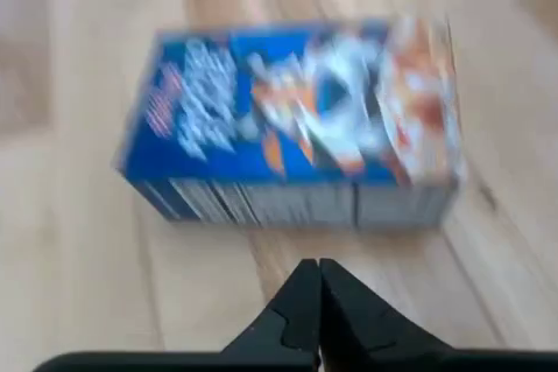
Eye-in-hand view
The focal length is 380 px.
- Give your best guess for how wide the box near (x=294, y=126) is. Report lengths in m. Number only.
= 0.081
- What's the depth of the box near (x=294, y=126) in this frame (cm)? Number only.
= 13.2
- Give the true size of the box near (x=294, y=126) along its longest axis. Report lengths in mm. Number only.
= 118
